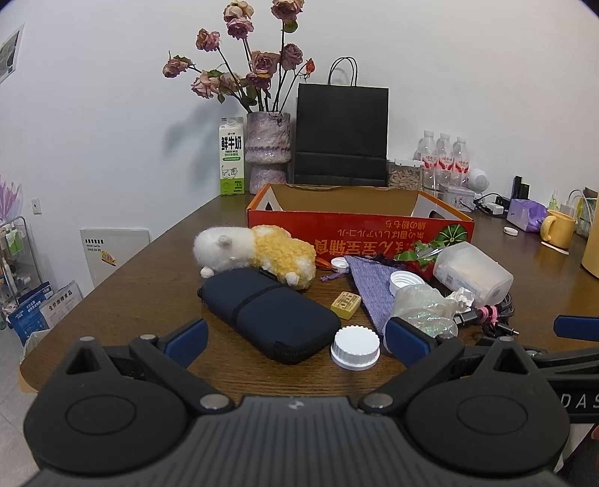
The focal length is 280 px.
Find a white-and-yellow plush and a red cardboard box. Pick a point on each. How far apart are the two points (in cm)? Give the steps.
White-and-yellow plush: pixel (255, 255), depth: about 30.3 cm
Red cardboard box: pixel (359, 225), depth: about 35.7 cm
Offset in the image plane: about 13.3 cm
Depth offset = 35.7 - 30.3 = 5.4 cm
Total distance = sqrt(offset in the image plane^2 + depth offset^2) = sqrt(13.3^2 + 5.4^2) = 14.4 cm
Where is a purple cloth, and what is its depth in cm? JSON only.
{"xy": [371, 289], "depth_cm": 29.7}
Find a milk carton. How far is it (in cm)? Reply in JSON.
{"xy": [232, 157], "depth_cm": 76.3}
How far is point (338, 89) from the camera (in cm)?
66.6
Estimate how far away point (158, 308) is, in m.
0.270
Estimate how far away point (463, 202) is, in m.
0.716
